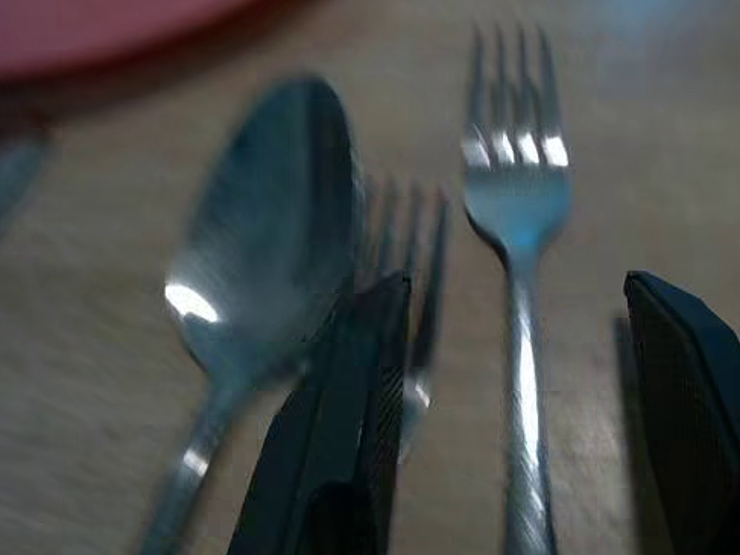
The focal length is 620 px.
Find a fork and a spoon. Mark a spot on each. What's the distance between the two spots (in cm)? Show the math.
Fork: at (515, 183), depth ≈ 12.9 cm
Spoon: at (262, 236), depth ≈ 11.6 cm
Difference in the image plane ≈ 5.0 cm
Depth difference = 12.9 − 11.6 = 1.3 cm
Straight-line distance = √(difference in the image plane² + depth difference²) = √(5.0² + 1.3²) = 5.2 cm
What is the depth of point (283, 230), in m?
0.117
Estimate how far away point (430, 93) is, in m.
0.147
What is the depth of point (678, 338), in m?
0.083
